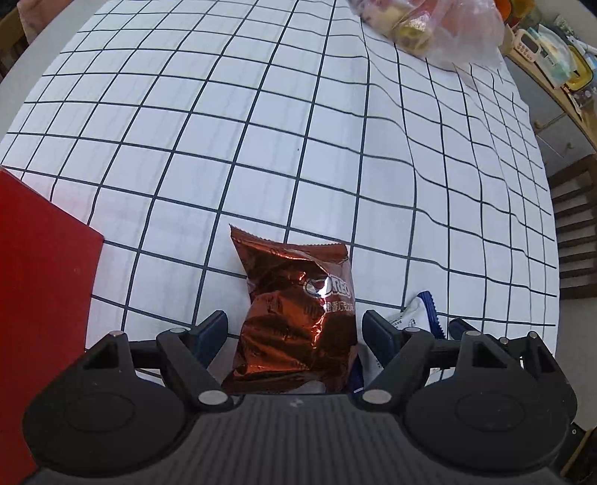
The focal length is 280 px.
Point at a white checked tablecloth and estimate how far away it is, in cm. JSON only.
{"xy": [261, 130], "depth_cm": 19.8}
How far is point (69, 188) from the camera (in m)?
0.157
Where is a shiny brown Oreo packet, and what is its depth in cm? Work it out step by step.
Pixel: (298, 309)
Edge pixels: (248, 310), (355, 315)
Size in pixels = sqrt((355 - 248)^2 + (315 - 310)^2) = 107 px
Real size ≈ 5.0 cm
Depth = focal length * real size / size in pixels = 280 * 5.0 / 107 = 13.1 cm
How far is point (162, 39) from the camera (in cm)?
19.9
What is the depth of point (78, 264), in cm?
12.6
